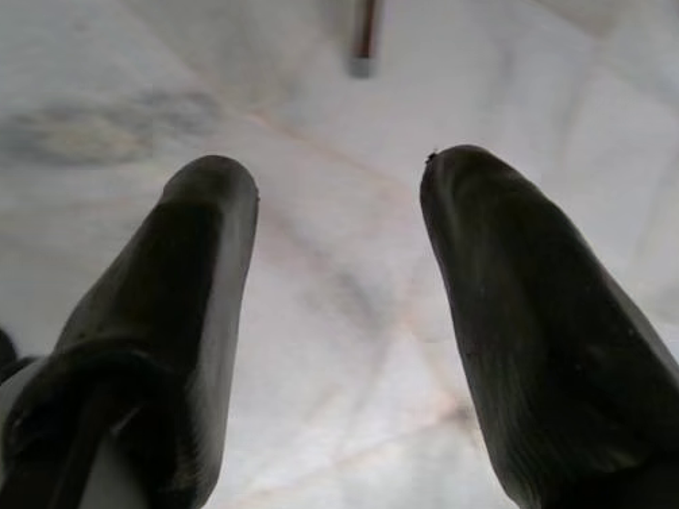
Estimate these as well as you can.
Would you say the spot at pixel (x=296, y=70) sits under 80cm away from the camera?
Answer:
Yes
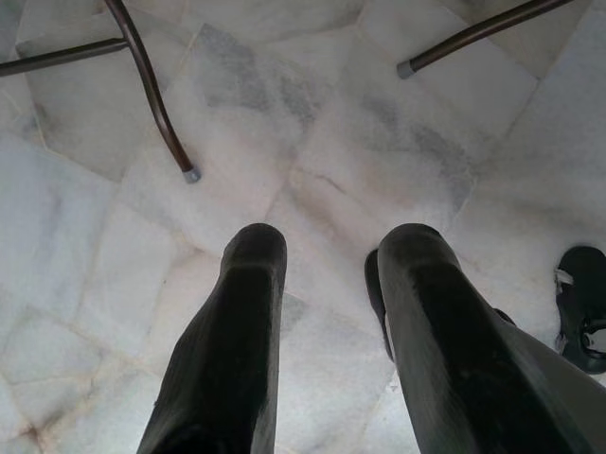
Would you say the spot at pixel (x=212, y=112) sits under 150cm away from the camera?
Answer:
Yes
